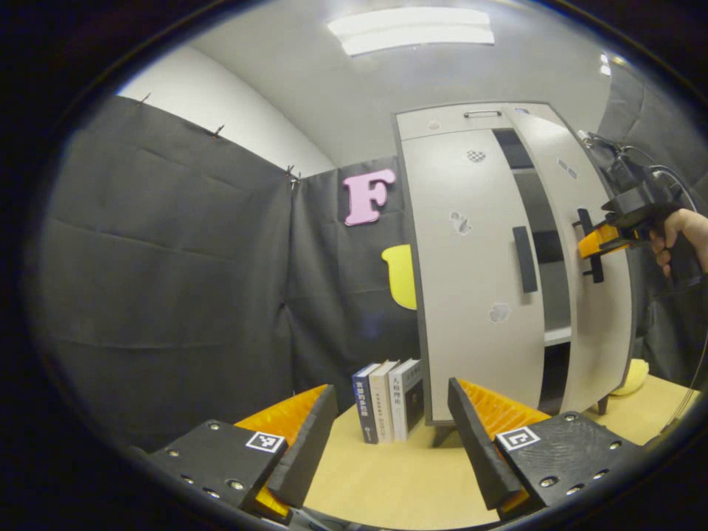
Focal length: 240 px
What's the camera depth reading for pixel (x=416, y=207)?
about 20 inches
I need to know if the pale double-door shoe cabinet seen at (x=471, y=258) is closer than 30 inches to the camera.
yes
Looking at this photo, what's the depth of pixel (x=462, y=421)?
about 3 inches
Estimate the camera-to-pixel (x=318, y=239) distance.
about 47 inches
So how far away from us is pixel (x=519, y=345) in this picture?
about 14 inches
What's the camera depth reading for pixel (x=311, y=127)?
about 79 inches
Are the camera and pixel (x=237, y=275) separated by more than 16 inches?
yes
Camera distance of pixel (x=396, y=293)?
about 39 inches
